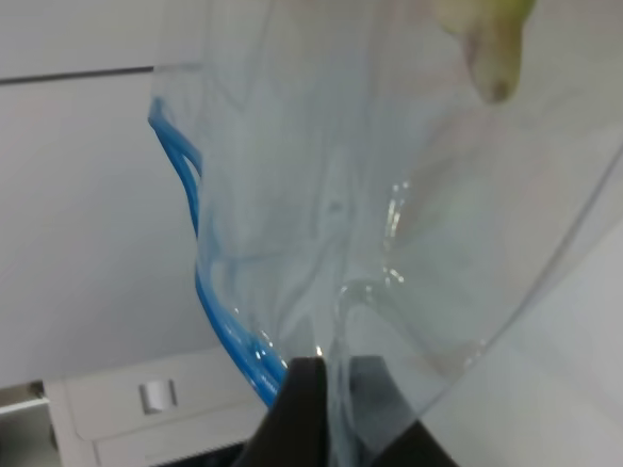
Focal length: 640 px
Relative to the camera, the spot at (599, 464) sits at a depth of 24.0 centimeters.
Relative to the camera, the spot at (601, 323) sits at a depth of 22.7 centimeters.
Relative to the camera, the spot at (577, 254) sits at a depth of 23.5 centimeters.
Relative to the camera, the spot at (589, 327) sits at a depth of 23.2 centimeters.
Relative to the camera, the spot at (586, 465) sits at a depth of 24.7 centimeters.
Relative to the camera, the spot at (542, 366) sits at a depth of 26.2 centimeters.
